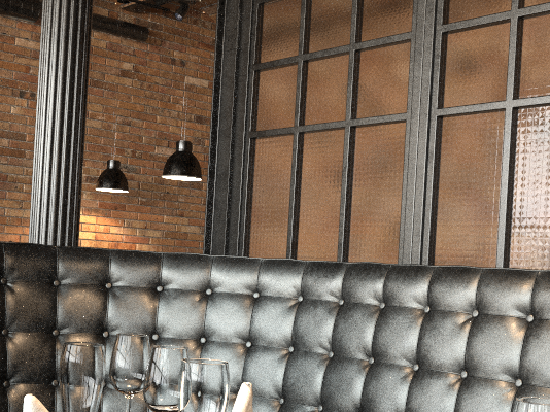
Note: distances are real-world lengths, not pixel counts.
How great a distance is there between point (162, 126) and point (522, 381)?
6.80 metres

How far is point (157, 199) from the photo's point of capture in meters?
8.78

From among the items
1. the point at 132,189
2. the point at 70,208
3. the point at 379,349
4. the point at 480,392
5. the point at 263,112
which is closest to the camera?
the point at 480,392

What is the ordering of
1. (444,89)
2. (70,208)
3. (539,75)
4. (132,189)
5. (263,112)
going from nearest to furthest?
(539,75) < (444,89) < (70,208) < (263,112) < (132,189)

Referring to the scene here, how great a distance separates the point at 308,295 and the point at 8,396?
3.45 ft

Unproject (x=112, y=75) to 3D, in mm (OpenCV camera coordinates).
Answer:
(-1475, -1180, 8487)

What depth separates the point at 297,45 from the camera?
3953 mm

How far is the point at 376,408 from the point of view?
2677 millimetres

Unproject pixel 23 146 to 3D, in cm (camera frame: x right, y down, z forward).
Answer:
(-214, -50, 791)

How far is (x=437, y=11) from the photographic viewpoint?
132 inches

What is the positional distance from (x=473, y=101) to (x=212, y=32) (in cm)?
631

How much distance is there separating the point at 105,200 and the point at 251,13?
4.54m

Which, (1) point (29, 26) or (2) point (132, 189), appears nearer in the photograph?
(1) point (29, 26)

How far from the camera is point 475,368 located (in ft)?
8.08

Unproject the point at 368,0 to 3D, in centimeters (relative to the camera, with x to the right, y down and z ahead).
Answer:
(37, -80, 364)

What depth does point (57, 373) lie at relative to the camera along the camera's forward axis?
10.3 feet

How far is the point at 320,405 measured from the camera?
9.44ft

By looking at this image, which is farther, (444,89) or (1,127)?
(1,127)

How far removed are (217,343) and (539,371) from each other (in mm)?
1230

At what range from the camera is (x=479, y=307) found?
253 cm

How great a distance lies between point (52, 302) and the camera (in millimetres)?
3171

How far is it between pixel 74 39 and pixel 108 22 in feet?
15.0

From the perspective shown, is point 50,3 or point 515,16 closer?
point 515,16
